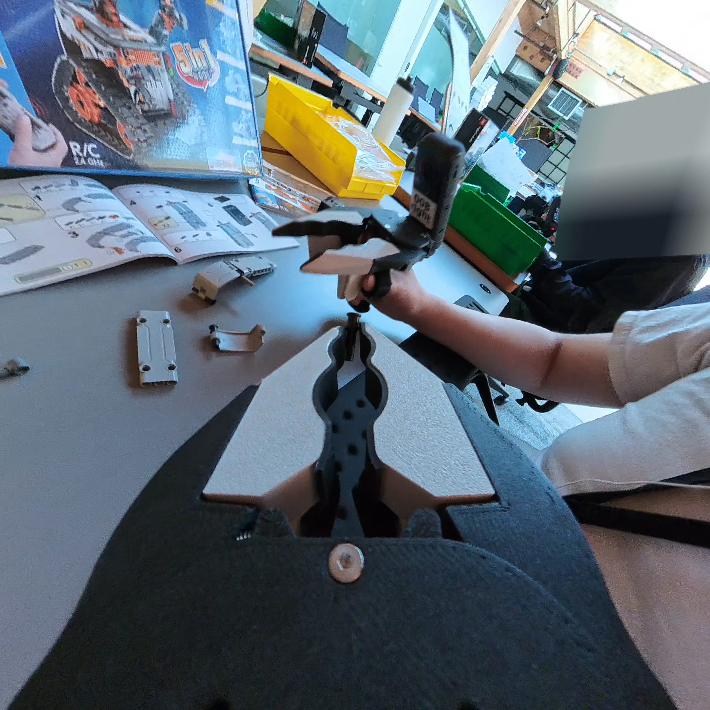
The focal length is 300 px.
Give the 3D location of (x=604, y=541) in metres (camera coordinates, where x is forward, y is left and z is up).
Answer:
(0.220, -0.185, -0.138)

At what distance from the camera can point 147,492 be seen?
0.07m

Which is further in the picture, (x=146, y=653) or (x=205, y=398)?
(x=205, y=398)

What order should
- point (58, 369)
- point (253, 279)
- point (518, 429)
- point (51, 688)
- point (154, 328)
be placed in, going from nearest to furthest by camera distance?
point (51, 688) < point (58, 369) < point (154, 328) < point (253, 279) < point (518, 429)

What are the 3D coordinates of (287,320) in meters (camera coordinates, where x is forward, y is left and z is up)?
(0.334, 0.075, 0.038)

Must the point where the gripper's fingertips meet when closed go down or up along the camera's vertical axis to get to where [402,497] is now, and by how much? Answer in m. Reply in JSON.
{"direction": "down", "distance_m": 0.047}

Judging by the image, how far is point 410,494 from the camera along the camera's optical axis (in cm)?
6.6

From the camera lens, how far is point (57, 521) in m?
0.15

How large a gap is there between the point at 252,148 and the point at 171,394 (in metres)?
0.39

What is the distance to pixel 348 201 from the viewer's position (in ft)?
2.17

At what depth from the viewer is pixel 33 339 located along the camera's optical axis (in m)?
0.20

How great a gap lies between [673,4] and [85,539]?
24.402ft

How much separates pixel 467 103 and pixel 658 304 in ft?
3.83

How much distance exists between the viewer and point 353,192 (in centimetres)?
66.6

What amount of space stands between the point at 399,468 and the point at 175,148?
0.44 m

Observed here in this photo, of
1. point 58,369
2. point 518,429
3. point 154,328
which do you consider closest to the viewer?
point 58,369

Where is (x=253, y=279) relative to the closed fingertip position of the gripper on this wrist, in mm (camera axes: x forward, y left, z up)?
(198, 119, 74)

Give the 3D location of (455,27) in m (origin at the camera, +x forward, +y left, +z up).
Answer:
(1.169, -0.393, 1.287)

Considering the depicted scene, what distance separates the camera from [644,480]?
0.22 metres

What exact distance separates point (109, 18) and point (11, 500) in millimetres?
411

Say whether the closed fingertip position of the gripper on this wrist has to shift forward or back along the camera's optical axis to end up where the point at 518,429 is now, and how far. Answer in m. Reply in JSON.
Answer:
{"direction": "forward", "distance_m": 1.560}

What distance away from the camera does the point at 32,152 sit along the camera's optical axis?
25.5 centimetres

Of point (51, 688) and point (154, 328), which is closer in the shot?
point (51, 688)

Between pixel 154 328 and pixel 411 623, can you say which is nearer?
pixel 411 623

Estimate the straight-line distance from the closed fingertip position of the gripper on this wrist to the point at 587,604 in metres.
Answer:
0.12

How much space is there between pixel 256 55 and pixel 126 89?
2043 millimetres

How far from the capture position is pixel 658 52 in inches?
177.89
